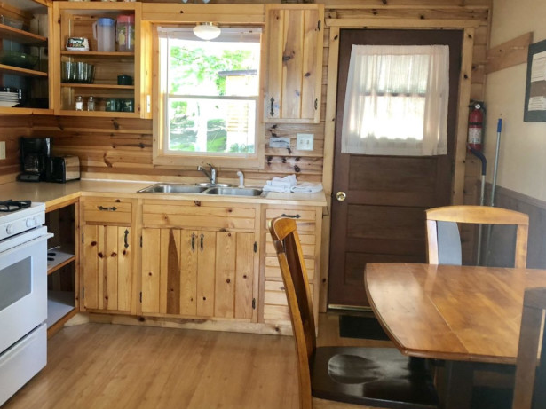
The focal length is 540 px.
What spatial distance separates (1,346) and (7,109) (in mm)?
1438

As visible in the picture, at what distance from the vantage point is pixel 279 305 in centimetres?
347

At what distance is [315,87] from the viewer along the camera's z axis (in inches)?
143

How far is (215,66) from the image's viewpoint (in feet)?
12.9

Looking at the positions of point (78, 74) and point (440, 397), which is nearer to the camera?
point (440, 397)

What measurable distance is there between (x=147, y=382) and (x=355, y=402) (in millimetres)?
1456

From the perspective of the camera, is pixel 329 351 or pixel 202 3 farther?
pixel 202 3

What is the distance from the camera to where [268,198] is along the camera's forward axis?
11.2 ft

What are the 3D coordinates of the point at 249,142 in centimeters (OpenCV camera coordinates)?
(-17, -46, 398)

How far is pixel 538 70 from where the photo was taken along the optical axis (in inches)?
112

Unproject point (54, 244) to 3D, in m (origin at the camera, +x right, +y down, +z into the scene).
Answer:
(-1.58, 0.29, 3.86)

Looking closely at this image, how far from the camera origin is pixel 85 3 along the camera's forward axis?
3.60 metres

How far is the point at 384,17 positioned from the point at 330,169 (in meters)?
1.13

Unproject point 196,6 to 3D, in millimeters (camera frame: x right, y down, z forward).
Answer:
(-519, -1344, 3626)

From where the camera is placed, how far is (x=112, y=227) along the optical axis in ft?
11.5

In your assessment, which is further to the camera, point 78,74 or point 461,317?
point 78,74

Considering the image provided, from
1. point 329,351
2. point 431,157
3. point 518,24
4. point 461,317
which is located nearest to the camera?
point 461,317

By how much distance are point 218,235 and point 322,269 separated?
3.08 ft

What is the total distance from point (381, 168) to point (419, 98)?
0.55 metres

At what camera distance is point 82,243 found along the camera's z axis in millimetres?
3508

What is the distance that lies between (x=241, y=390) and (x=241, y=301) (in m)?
0.76

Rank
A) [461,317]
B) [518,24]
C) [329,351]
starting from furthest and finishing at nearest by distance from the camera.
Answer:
[518,24] → [329,351] → [461,317]

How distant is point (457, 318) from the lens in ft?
5.42
